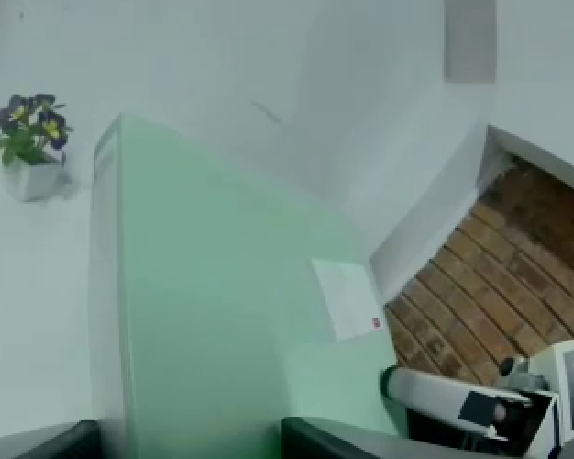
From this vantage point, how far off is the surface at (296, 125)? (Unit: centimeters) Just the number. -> 62.0
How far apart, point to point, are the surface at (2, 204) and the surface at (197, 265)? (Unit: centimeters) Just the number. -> 38.9
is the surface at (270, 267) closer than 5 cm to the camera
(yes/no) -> no
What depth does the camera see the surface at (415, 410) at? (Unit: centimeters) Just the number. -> 17.2
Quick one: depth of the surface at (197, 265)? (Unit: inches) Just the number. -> 3.7
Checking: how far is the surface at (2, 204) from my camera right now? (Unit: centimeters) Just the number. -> 25.5
